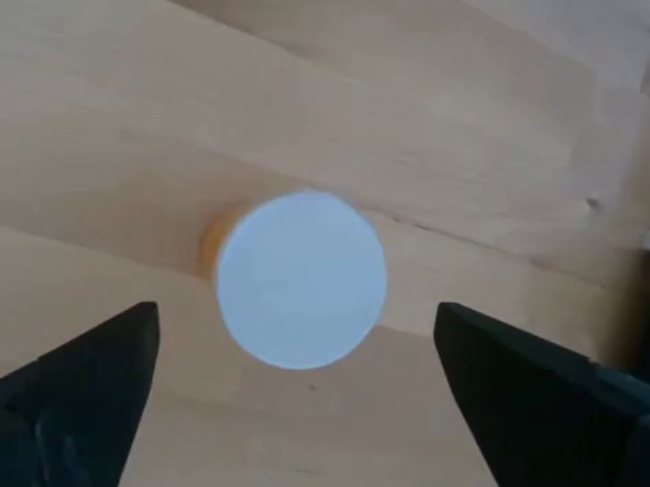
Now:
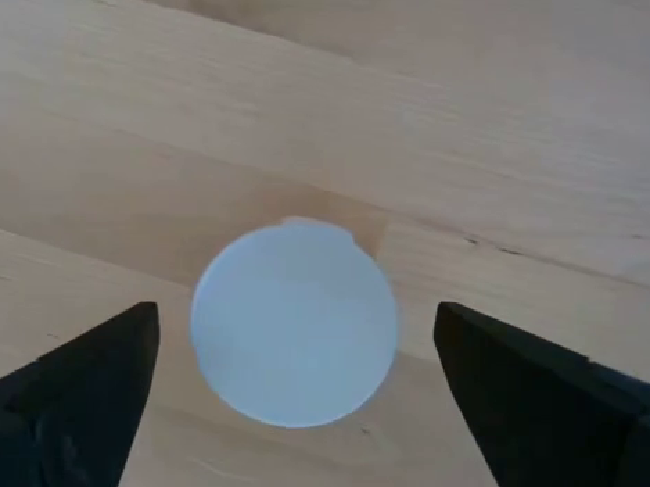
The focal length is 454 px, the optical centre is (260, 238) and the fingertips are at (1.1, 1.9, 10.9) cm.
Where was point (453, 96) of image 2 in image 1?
[378, 95]
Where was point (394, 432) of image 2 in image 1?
[340, 386]
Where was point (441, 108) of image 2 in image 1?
[369, 105]
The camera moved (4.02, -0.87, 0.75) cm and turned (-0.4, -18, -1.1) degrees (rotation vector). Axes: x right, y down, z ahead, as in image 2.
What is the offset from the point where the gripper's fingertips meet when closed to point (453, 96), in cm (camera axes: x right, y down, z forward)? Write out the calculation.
In image 1: (378, 95)
Lens distortion: small
With the camera's turn undone = (378, 95) rotated by (0.4, 18, 1.1) degrees = (554, 74)
Disparity in x = 554 - 453 = 101 px
Pixels from centre = 554 - 260 = 294 px
Depth = (focal length * move right - pixels from centre * move ahead) / disparity = (454 * 4.02 - 294 * 0.75) / 101 = (1825.08 - 220.5) / 101 = 1604.58 / 101 = 15.9 cm
Right of the camera = (x - centre x) * depth / focal length = (453 - 260) * 15.9 / 454 = 6.8 cm
Down from the camera = (y - centre y) * depth / focal length = (96 - 238) * 15.9 / 454 = -5.0 cm
Offset = (right, down, depth) - fingertips = (6.8, -5.0, 15.9) - (1.1, 1.9, 10.9) = (5.7, -6.9, 5.0) cm
Between the fingers? no
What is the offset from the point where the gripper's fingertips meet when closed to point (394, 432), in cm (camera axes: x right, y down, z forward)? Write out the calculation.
In image 1: (340, 386)
Lens distortion: small
With the camera's turn undone = (340, 386) rotated by (0.4, 18, 1.1) degrees = (498, 402)
Disparity in x = 498 - 394 = 104 px
Pixels from centre = 498 - 260 = 238 px
Depth = (focal length * move right - pixels from centre * move ahead) / disparity = (454 * 4.02 - 238 * 0.75) / 104 = (1825.08 - 178.5) / 104 = 1646.58 / 104 = 15.8 cm
Right of the camera = (x - centre x) * depth / focal length = (394 - 260) * 15.8 / 454 = 4.7 cm
Down from the camera = (y - centre y) * depth / focal length = (432 - 238) * 15.8 / 454 = 6.8 cm
Offset = (right, down, depth) - fingertips = (4.7, 6.8, 15.8) - (1.1, 1.9, 10.9) = (3.6, 4.9, 4.9) cm
Between the fingers? no
